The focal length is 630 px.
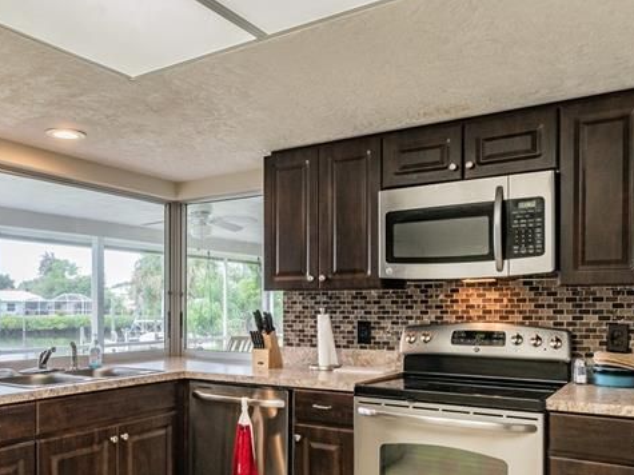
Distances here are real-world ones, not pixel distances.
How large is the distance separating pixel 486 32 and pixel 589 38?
36 cm

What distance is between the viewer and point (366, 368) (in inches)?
138

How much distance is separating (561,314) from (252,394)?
1537 millimetres

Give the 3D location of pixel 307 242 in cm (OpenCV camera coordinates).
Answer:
(-7, 4, 353)

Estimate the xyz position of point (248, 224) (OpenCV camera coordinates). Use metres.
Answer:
(-0.47, -0.08, 4.25)

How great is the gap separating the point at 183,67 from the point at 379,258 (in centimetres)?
143

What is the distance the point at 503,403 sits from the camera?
99.3 inches

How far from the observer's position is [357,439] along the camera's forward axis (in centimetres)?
282

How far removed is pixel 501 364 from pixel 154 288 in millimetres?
2374

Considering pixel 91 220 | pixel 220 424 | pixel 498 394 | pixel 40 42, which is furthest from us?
pixel 91 220

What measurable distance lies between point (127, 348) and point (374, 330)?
1.67 m

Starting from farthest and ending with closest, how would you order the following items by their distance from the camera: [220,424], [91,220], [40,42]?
[91,220] > [220,424] > [40,42]

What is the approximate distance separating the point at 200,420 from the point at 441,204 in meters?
1.66

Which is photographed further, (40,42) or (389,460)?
(389,460)

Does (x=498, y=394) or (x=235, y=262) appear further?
(x=235, y=262)

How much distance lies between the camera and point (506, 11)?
2059mm

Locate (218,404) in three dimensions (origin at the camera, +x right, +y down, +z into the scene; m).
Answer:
(-0.53, 0.88, 3.22)

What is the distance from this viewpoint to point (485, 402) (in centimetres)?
256

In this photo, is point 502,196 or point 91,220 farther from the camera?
point 91,220

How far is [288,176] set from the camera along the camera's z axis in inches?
142

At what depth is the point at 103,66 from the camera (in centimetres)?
232

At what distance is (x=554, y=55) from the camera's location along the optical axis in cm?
243

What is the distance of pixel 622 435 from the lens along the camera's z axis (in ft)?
7.72
